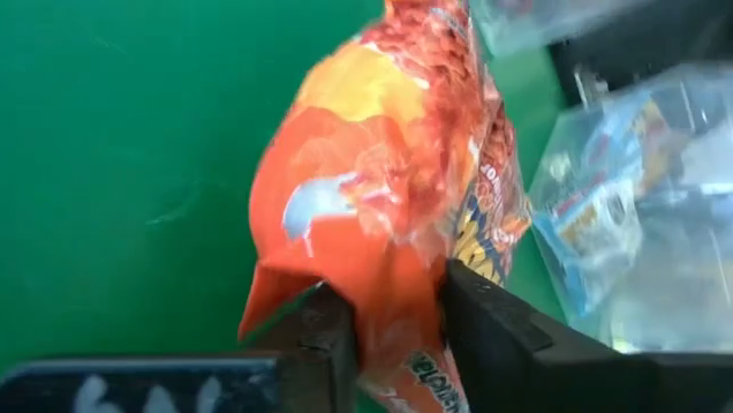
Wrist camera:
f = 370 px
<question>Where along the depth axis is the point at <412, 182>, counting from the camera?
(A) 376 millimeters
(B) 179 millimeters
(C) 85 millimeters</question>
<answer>C</answer>
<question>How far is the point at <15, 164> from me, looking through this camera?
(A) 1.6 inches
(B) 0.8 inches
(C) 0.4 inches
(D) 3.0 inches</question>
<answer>D</answer>
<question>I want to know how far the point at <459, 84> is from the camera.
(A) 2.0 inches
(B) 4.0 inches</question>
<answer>B</answer>
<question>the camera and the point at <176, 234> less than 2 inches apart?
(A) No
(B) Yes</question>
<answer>A</answer>
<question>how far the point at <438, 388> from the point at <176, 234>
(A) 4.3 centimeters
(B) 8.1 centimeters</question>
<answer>B</answer>
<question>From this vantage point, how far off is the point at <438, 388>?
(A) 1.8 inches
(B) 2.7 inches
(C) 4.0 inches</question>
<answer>C</answer>
